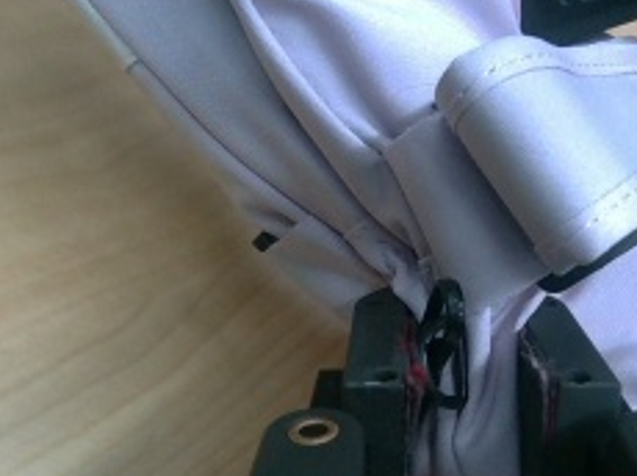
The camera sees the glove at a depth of 4 inches.
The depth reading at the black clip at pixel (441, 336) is 4 inches.
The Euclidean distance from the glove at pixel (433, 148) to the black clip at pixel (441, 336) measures 1 inch.
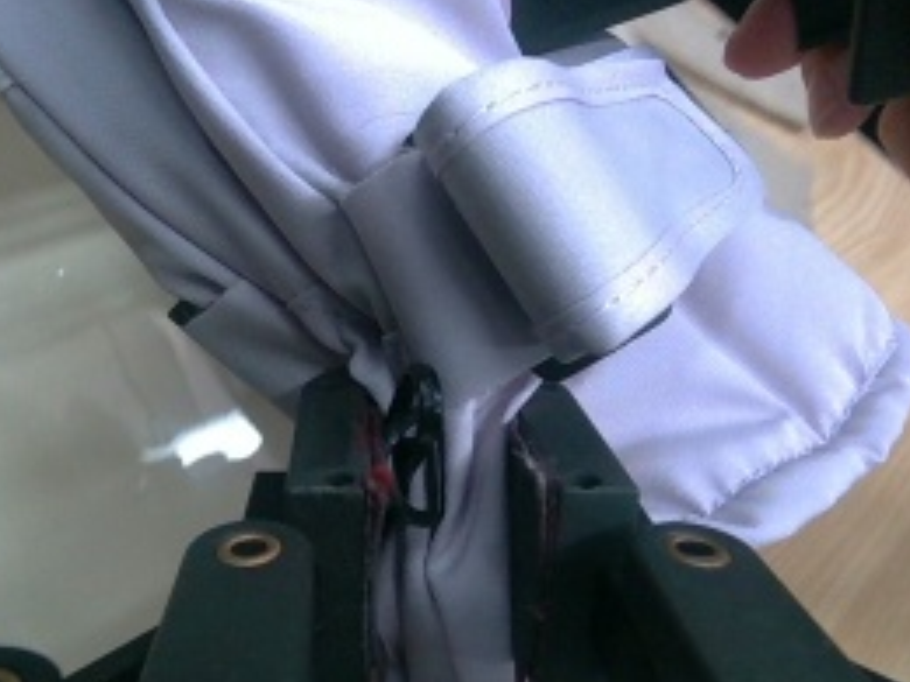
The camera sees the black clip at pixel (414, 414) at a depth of 4 inches.
